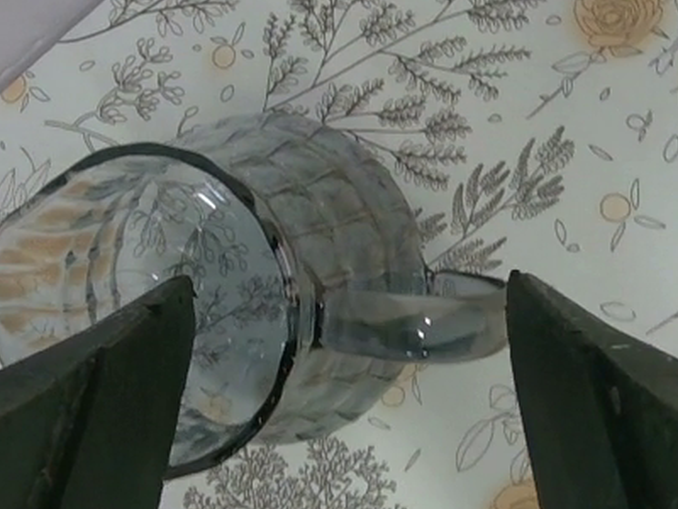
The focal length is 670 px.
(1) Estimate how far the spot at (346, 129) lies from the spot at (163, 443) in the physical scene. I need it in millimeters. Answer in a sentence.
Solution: The actual distance between the spot at (163, 443) and the spot at (346, 129) is close to 136 mm.
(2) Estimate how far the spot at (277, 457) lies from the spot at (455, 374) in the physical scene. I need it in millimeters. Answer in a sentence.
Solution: The actual distance between the spot at (455, 374) and the spot at (277, 457) is close to 73 mm.
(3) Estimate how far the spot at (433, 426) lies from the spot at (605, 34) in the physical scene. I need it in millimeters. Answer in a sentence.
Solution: The actual distance between the spot at (605, 34) and the spot at (433, 426) is close to 144 mm.
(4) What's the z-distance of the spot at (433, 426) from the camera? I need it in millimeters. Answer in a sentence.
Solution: The spot at (433, 426) appears at a camera distance of 233 mm.
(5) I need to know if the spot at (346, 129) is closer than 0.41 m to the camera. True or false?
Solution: true
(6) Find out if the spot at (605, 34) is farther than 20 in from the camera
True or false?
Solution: false
